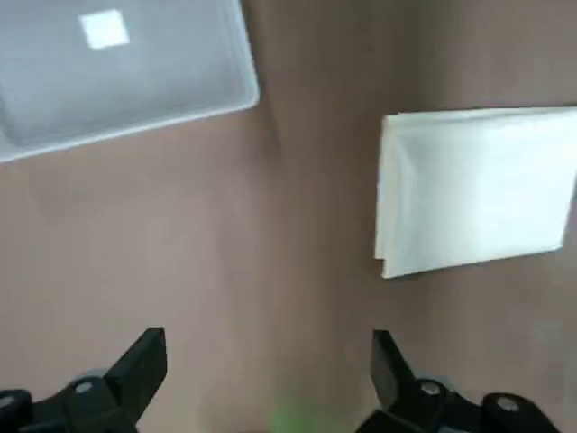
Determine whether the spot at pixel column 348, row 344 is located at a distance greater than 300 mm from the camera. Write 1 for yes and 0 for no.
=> 1
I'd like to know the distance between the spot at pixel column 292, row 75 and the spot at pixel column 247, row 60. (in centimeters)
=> about 11.2 cm
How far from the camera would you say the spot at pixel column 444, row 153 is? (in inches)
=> about 21.0 in
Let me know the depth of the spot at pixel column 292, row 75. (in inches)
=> about 18.6 in
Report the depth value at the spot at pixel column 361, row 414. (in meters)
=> about 0.679 m
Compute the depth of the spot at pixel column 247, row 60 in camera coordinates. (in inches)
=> about 14.7 in
